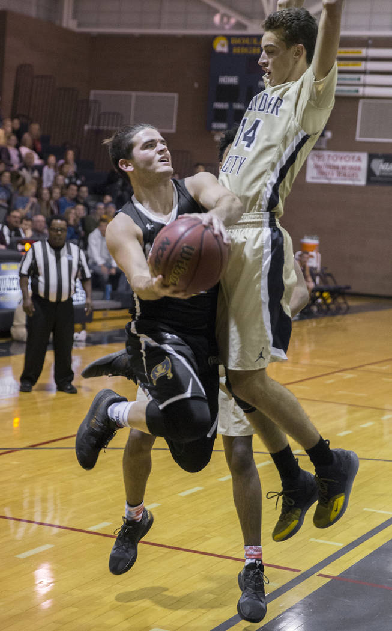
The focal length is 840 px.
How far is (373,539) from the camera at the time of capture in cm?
446

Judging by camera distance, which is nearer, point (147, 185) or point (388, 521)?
point (147, 185)

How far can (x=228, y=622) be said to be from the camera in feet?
11.4

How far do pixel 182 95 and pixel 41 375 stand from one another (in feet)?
45.1

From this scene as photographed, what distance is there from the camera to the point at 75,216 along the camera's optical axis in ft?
44.7

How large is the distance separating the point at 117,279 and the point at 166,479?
29.6ft

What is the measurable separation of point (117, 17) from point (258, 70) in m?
4.20

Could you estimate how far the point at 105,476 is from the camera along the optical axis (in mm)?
5480

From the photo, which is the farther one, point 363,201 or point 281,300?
point 363,201

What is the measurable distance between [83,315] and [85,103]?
1063cm

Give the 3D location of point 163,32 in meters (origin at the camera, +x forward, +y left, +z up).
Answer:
(20.66, 0.80, 6.94)

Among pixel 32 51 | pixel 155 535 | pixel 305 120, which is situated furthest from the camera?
pixel 32 51

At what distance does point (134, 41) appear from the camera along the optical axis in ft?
69.6

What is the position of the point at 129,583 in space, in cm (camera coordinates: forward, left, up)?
(384, 30, -122)

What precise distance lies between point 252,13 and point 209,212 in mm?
18129

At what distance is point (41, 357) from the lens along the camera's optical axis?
7.96 m

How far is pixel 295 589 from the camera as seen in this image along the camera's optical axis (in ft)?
12.4

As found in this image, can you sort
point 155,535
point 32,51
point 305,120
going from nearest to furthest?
point 305,120 → point 155,535 → point 32,51

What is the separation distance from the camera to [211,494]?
5.19 meters

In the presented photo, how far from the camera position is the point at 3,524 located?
176 inches

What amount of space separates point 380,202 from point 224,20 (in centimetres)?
571

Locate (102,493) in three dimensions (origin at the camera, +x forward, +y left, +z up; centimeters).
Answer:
(509, 57, -108)

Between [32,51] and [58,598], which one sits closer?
[58,598]
